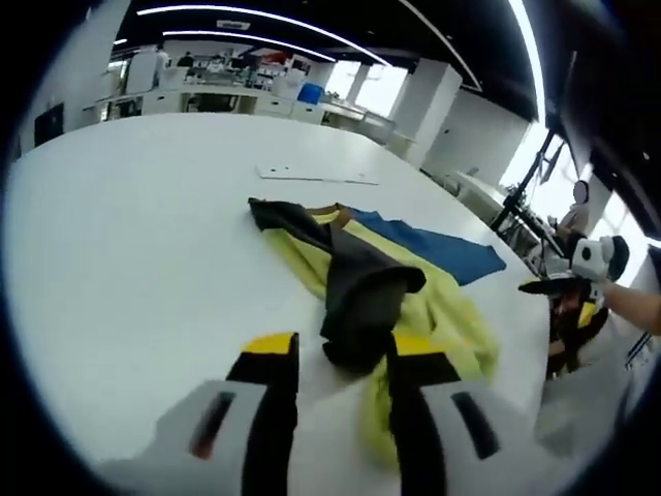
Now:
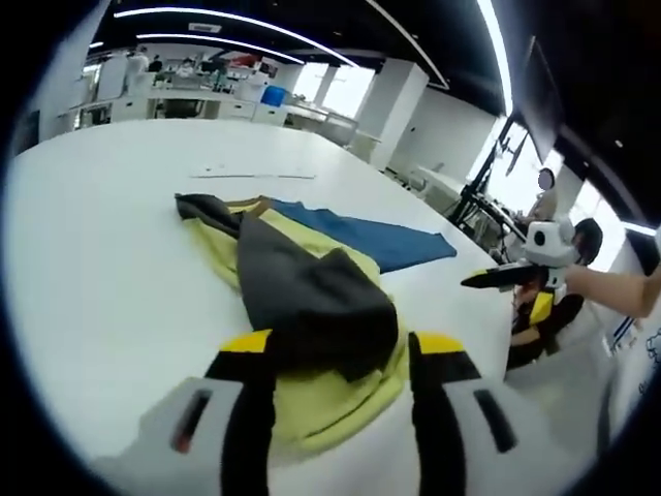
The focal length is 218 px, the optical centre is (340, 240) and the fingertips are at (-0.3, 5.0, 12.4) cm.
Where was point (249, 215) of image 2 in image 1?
[334, 226]
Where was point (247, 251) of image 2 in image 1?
[345, 266]
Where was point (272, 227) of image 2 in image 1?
[362, 241]
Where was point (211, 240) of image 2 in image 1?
[299, 251]
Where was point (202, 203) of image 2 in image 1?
[286, 211]
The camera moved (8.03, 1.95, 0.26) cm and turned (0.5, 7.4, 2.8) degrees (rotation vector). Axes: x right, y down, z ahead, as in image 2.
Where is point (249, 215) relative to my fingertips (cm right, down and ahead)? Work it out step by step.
Same point in image 1: (334, 226)
Lens distortion: too large to triangulate
Depth ≈ 26.1 cm
Right of the camera ≈ -11.7 cm
Down from the camera ≈ -3.3 cm
From the fingertips = (right, down, depth) - fingertips = (-11.7, -3.3, 26.1) - (-0.3, 5.0, 12.4) = (-11.4, -8.3, 13.7) cm
Is that point where the fingertips would close? no
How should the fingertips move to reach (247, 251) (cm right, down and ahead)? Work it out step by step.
Same point in image 1: (345, 266)
Lens distortion: too large to triangulate
Depth ≈ 20.0 cm
Right of the camera ≈ -9.2 cm
Down from the camera ≈ 1.1 cm
From the fingertips = (right, down, depth) - fingertips = (-9.2, 1.1, 20.0) - (-0.3, 5.0, 12.4) = (-8.9, -3.9, 7.6) cm
Is that point where the fingertips would close? no
